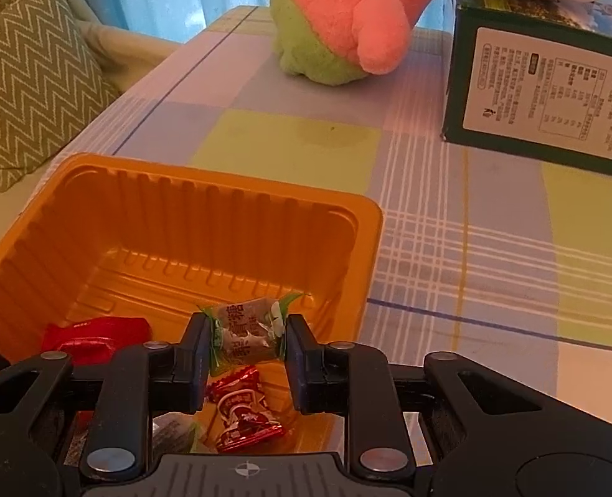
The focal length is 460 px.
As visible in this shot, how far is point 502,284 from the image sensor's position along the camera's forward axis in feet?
0.980

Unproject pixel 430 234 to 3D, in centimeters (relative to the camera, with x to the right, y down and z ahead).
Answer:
(9.0, -0.9, 32.8)

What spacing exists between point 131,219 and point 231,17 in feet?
1.385

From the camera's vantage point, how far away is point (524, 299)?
29.0 centimetres

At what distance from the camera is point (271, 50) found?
1.691 feet

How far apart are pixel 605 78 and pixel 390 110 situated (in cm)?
20.6

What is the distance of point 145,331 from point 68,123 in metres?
0.859

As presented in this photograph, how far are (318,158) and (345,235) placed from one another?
0.453 ft

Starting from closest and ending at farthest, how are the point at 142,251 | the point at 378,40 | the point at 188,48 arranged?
the point at 142,251 → the point at 378,40 → the point at 188,48

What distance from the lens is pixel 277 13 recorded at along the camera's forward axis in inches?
16.95

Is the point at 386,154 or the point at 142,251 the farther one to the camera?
the point at 386,154

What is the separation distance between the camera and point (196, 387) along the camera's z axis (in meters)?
0.094

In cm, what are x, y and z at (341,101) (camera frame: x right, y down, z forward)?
(3.6, -14.1, 43.7)

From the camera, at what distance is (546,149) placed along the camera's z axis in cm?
36.7

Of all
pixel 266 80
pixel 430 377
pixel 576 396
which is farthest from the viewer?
pixel 266 80

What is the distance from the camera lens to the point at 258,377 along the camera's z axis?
254 mm

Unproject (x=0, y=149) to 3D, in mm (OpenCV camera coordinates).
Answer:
(-661, -210, 844)

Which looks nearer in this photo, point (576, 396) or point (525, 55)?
point (576, 396)

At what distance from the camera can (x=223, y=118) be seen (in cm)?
42.5

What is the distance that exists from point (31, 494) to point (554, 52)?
15.36 inches

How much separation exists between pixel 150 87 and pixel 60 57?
2.008 feet

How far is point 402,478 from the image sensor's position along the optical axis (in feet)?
0.192

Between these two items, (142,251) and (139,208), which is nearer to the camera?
(139,208)
